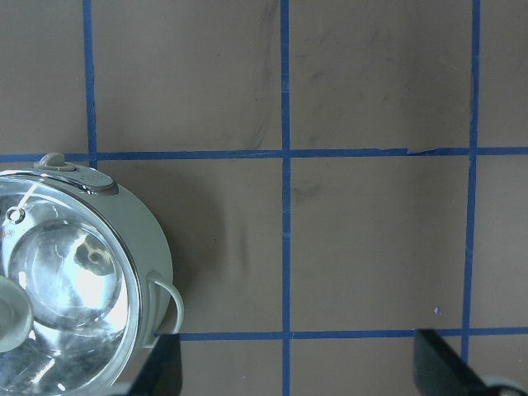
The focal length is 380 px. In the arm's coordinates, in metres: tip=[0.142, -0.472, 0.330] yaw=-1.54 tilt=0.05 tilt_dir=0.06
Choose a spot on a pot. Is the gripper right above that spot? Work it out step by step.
Pot: pixel (87, 289)
Going straight down, the gripper lands at: (276, 232)
Gap right in the image: about -0.220 m
Gap up in the image: about -0.053 m
Image right, in the arm's axes = (cos(yaw), sin(yaw)) = (cos(-1.54), sin(-1.54)) = (0.031, -1.000)
Image up, in the arm's axes = (-sin(yaw), cos(yaw)) = (1.000, 0.031)
Move = gap right * image right + gap up * image up = -0.220 * (0.031, -1.000) + (-0.053) * (1.000, 0.031) = (-0.060, 0.218) m
Goal = tip + move = (0.142, -0.472) + (-0.060, 0.218) = (0.082, -0.254) m
Length of the move = sqrt((-0.060)^2 + 0.218^2) = 0.226 m
Lined up (within 0.02 m)? 0.226 >= 0.02, so no
